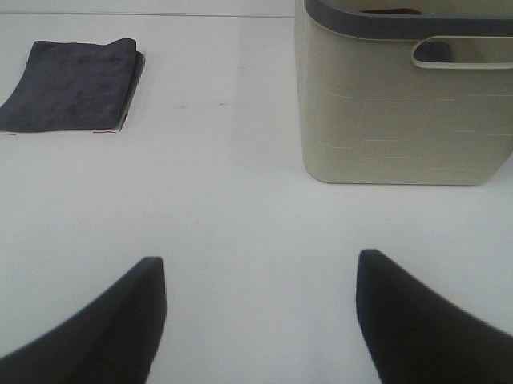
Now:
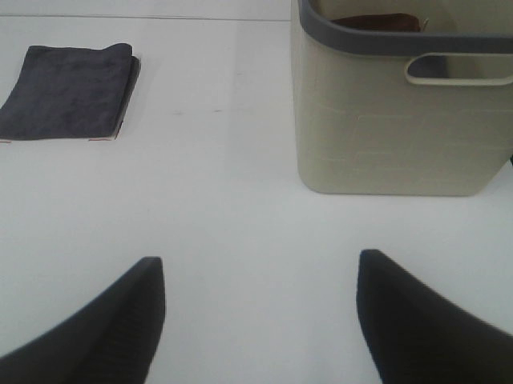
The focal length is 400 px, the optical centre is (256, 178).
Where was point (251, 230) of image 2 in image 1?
[256, 221]
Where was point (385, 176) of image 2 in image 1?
[391, 166]
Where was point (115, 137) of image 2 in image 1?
[119, 129]
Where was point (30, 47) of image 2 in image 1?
[36, 42]
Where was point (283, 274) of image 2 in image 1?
[288, 263]
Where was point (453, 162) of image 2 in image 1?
[459, 151]
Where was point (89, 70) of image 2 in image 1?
[94, 64]
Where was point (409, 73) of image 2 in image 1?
[415, 57]
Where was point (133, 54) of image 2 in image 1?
[137, 50]
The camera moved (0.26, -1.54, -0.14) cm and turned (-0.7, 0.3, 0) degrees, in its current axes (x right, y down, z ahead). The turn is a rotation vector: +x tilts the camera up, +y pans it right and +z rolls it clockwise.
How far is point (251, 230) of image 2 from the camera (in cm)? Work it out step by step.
Same point in image 1: (256, 221)
Lens distortion: small
Corrected for the turn = (256, 221) rotated by (0.7, -0.3, 0) degrees = (254, 216)
Parallax in y = 216 − 230 = -14 px
Pixels from centre = 216 − 178 = 38 px
Depth = (focal length × move down − pixels from centre × move ahead) ÷ parallax = (400 × (-1.54) − 38 × (-0.14)) ÷ (-14) = (-616 − (-5.32)) ÷ (-14) = -610.68 ÷ (-14) = 43.6 cm
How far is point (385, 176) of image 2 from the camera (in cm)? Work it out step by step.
Same point in image 1: (391, 166)
Lens distortion: small
Corrected for the turn = (391, 166) rotated by (0.7, -0.3, 0) degrees = (389, 161)
Parallax in y = 161 − 176 = -15 px
Pixels from centre = 161 − 178 = -17 px
Depth = (focal length × move down − pixels from centre × move ahead) ÷ parallax = (400 × (-1.54) − (-17) × (-0.14)) ÷ (-15) = (-616 − 2.38) ÷ (-15) = -618.38 ÷ (-15) = 41.2 cm
